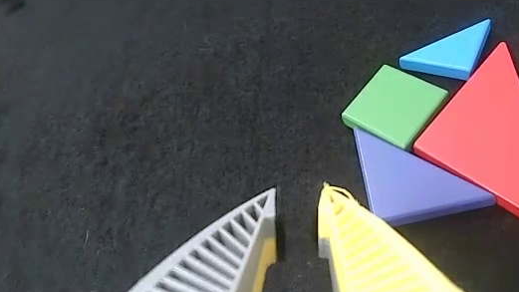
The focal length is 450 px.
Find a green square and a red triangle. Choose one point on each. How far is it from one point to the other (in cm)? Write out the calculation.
Green square: pixel (396, 103), depth ≈ 20.4 cm
Red triangle: pixel (483, 138), depth ≈ 18.7 cm
Difference in the image plane ≈ 3.5 cm
Depth difference = 20.4 - 18.7 = 1.7 cm
Straight-line distance = √(difference in the image plane² + depth difference²) = √(3.5² + 1.7²) = 3.9 cm
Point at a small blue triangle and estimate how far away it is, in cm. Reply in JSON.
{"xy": [451, 56], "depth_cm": 21.5}
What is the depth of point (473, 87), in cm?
20.1
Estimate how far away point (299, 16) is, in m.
0.269
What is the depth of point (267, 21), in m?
0.274
